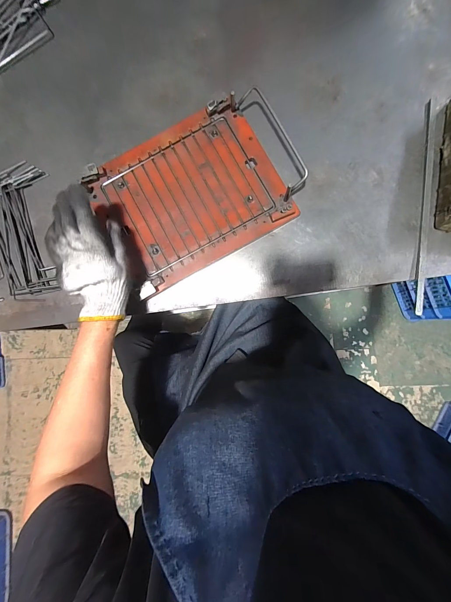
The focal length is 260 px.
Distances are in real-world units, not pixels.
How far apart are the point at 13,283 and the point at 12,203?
144 millimetres

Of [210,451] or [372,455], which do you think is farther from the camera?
[210,451]

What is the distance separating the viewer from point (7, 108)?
488 millimetres

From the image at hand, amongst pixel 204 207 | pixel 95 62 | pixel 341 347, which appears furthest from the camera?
pixel 341 347

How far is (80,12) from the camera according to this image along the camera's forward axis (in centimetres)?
49.7

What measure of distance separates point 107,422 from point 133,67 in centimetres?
60.7

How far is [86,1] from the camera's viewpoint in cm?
49.9

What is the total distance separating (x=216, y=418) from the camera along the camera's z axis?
26.4 cm

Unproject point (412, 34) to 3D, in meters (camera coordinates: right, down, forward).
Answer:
(0.325, -0.463, 0.455)

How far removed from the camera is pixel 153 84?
1.574ft

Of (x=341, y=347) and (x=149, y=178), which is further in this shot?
(x=341, y=347)

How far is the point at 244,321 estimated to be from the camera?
568mm

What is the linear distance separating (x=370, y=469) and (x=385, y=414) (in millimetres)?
62

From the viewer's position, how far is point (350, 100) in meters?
0.45

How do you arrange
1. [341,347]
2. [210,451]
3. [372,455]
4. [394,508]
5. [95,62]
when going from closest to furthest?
1. [394,508]
2. [372,455]
3. [210,451]
4. [95,62]
5. [341,347]

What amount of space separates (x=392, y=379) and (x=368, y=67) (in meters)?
1.05

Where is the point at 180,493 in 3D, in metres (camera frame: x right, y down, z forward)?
(-0.035, 0.151, 0.204)

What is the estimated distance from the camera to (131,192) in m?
0.45

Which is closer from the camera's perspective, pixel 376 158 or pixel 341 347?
pixel 376 158

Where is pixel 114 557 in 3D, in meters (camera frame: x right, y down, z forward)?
(-0.085, 0.197, 0.201)

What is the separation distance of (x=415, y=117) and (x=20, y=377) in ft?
5.20

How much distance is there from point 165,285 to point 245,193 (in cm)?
20.3

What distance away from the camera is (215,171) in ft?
1.44
